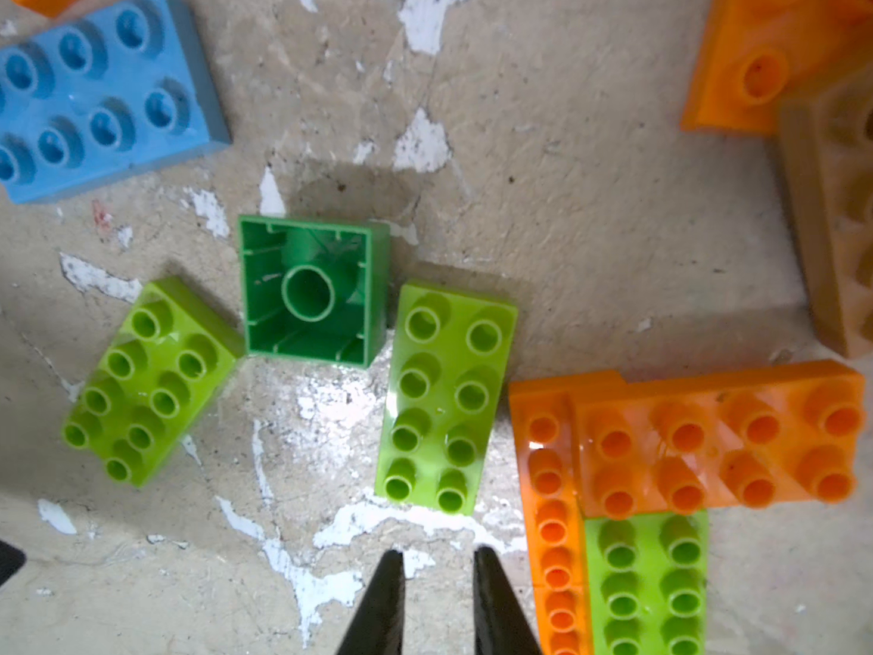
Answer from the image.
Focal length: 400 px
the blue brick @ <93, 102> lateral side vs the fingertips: left
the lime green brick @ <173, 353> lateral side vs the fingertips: left
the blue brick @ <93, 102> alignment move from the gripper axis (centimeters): 8.6 left, 9.3 up
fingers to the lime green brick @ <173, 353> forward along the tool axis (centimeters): 4.3
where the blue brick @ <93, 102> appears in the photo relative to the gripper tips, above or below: above
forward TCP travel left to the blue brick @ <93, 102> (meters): 0.051
